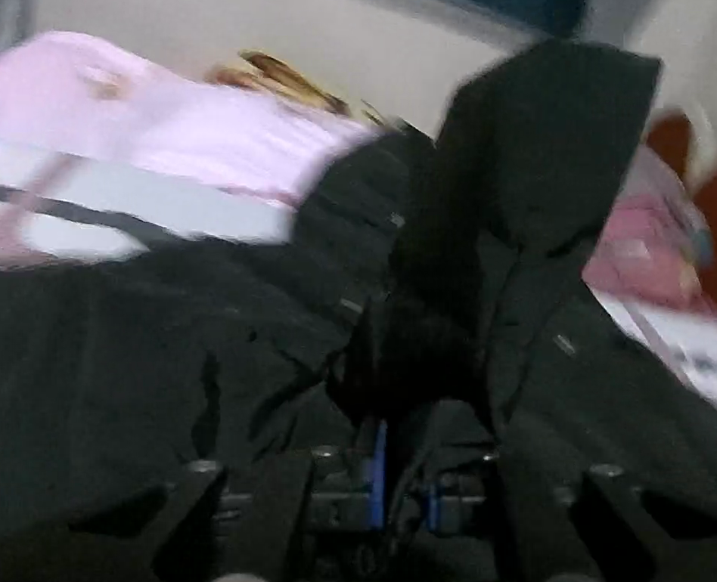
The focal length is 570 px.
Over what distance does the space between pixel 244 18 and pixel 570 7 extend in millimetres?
1028

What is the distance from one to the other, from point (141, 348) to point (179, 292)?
4.5cm

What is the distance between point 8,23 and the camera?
125.6cm

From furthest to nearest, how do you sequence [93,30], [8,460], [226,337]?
[93,30] → [226,337] → [8,460]

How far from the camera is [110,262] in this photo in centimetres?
30.4

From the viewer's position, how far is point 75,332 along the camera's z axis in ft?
0.82

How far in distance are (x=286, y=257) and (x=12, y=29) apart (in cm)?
152.6

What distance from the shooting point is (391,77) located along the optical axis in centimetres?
162.7

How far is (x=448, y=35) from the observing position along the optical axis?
158.6 cm

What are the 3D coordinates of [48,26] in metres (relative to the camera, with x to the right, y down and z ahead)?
(-0.940, -0.777, 1.365)

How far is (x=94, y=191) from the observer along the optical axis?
395 millimetres

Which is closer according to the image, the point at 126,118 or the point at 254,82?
the point at 126,118

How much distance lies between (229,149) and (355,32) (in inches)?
44.88

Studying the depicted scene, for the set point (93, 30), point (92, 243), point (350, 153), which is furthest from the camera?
point (93, 30)

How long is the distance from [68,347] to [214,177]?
0.33m

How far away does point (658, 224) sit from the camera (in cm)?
123.8

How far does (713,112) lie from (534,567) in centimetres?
192.5

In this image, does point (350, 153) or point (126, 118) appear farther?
point (126, 118)

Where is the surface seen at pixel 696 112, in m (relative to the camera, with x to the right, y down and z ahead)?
(1.059, -0.579, 1.499)

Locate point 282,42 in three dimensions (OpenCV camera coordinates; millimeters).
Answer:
(-232, -720, 1529)

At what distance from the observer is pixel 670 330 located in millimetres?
535

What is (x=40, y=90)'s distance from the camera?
751 mm

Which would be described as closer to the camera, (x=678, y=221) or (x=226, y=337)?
(x=226, y=337)
